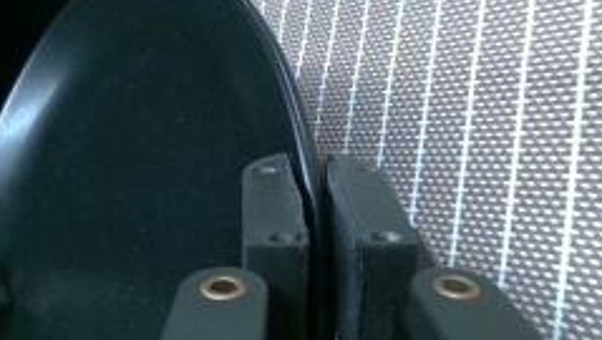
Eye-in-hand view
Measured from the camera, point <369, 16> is 17 centimetres away.
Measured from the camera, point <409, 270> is 8 centimetres away.
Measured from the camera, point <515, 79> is 13 centimetres away.
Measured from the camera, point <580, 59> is 12 centimetres away.
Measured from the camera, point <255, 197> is 9 centimetres away.
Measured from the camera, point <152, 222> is 18 centimetres away.
